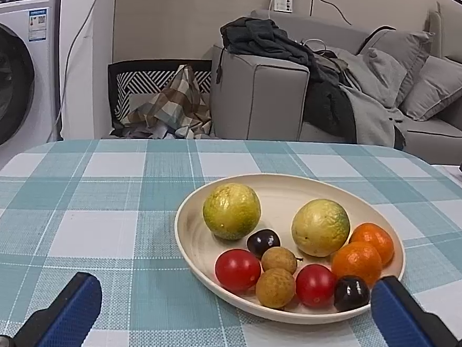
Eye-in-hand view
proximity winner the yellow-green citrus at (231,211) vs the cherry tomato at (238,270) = the cherry tomato
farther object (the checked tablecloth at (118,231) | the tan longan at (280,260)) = the checked tablecloth
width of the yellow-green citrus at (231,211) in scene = 4.9 centimeters
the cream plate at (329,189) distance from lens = 34.0 centimeters
